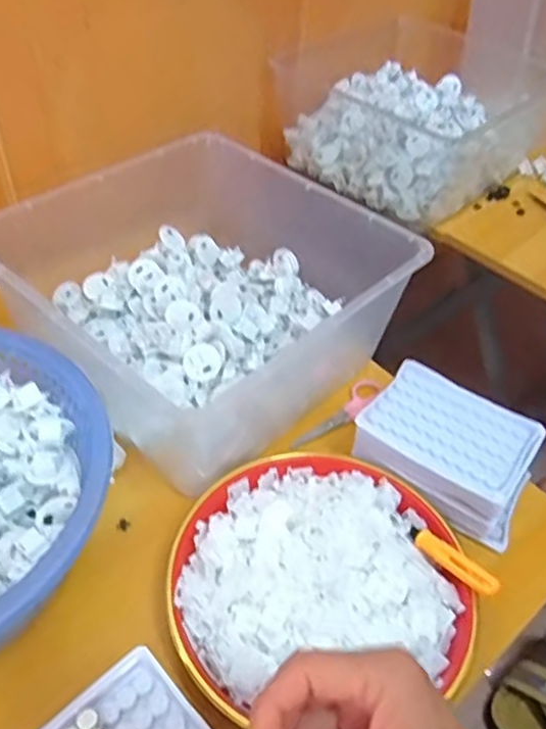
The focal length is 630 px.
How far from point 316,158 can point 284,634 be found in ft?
2.129

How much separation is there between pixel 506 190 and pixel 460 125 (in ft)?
0.369

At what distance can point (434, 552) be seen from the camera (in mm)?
476

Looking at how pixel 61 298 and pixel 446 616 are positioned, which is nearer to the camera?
pixel 446 616

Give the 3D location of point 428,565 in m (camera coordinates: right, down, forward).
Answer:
(0.115, 0.149, 0.471)

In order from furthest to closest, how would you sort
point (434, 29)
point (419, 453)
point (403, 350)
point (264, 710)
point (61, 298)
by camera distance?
point (403, 350)
point (434, 29)
point (61, 298)
point (419, 453)
point (264, 710)

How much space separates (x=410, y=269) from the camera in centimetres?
55.6

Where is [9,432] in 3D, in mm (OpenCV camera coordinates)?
(-196, 50, 470)

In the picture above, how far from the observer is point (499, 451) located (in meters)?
0.514

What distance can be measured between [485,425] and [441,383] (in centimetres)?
5.2

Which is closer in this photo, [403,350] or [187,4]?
[187,4]

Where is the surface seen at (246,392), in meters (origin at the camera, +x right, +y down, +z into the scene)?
(-0.023, 0.024, 0.551)

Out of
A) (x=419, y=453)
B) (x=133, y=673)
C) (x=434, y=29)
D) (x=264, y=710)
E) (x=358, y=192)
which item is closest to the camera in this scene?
(x=264, y=710)

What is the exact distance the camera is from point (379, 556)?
46.2 centimetres

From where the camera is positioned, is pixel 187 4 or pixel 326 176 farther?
pixel 326 176

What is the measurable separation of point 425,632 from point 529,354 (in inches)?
37.35

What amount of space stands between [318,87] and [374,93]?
0.085m

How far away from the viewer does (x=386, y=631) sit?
43.3 centimetres

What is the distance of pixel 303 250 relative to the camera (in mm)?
661

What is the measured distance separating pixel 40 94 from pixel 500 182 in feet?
2.026

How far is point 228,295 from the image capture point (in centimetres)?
62.1

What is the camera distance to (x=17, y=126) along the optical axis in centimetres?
65.9

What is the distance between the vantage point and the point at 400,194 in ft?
2.759
